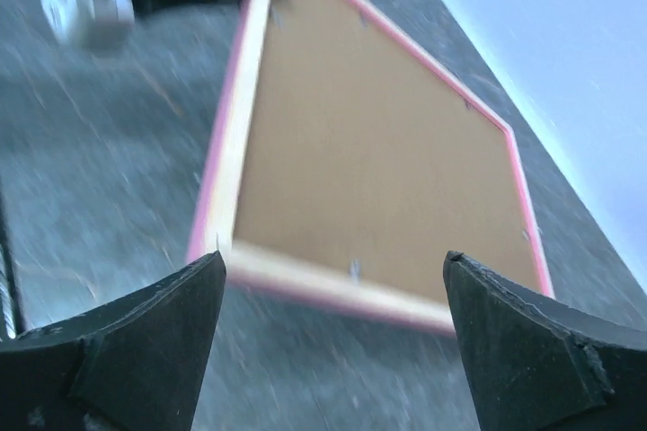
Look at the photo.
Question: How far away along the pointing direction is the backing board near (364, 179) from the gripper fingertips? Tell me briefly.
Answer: I'd say 12.9 cm.

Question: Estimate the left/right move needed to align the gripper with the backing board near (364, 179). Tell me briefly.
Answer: 2.2 cm to the right, more or less.

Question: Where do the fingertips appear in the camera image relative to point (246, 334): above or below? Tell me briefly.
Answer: In the camera image, the fingertips are above point (246, 334).

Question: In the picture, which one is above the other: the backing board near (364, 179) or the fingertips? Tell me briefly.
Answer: In the picture, the backing board near (364, 179) is above the fingertips.

